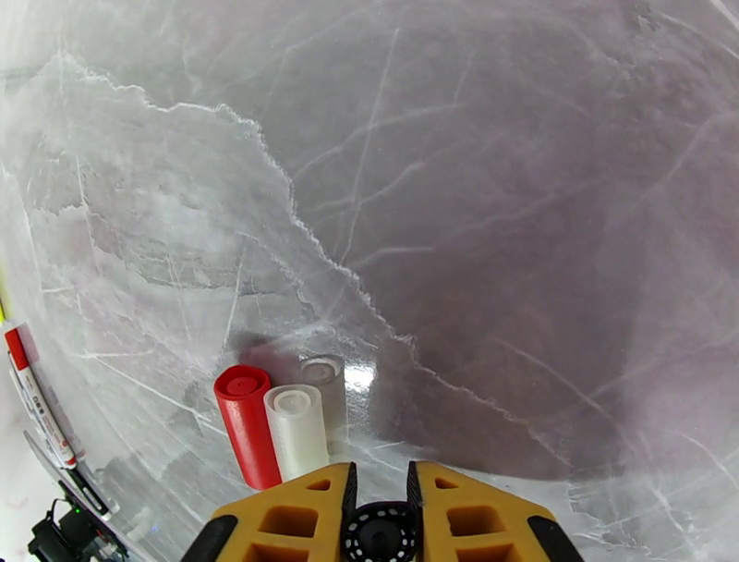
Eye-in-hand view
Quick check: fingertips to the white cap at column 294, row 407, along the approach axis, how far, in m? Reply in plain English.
Along the gripper's pointing direction, the white cap at column 294, row 407 lies ahead of the fingertips by 0.013 meters.
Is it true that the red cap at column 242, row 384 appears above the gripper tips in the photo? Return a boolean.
True.
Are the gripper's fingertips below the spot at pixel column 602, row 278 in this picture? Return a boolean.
True.
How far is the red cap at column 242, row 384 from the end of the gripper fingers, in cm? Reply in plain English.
The Euclidean distance from the gripper fingertips to the red cap at column 242, row 384 is 4.7 centimeters.
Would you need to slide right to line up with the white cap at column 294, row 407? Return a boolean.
False
